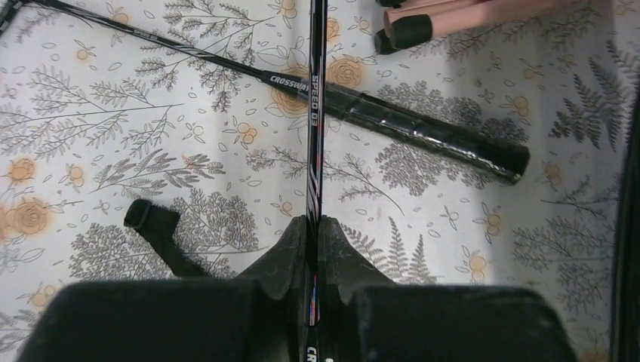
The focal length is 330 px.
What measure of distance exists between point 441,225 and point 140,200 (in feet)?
0.78

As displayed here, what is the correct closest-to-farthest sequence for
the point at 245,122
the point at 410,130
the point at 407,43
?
the point at 407,43
the point at 410,130
the point at 245,122

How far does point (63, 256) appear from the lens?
261 millimetres

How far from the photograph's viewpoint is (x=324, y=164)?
25.8 cm

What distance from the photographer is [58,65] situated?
265 mm

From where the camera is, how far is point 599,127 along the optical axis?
255 millimetres

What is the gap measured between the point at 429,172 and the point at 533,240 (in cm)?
9.8

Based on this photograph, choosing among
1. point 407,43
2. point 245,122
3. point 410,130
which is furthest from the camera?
point 245,122

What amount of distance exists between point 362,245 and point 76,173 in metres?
0.24

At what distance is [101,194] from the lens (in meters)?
0.26

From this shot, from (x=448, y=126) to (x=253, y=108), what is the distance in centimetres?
15.1

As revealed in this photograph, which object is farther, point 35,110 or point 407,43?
point 35,110

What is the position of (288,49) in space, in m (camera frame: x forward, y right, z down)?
(0.261, -0.027, -0.109)

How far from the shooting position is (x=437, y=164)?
0.26m

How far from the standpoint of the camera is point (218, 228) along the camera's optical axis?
0.849 ft

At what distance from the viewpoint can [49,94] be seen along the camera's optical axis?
26.4cm

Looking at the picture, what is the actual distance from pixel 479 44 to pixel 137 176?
0.30 metres

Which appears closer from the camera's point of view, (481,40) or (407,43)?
(407,43)

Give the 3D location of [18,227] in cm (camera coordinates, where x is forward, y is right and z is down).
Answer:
(26.2, -24.8, 3.5)

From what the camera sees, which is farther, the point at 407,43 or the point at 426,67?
the point at 426,67

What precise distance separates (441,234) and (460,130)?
0.268 ft

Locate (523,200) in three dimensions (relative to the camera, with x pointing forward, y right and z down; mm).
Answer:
(255, 160, 12)

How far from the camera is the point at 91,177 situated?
10.31 inches
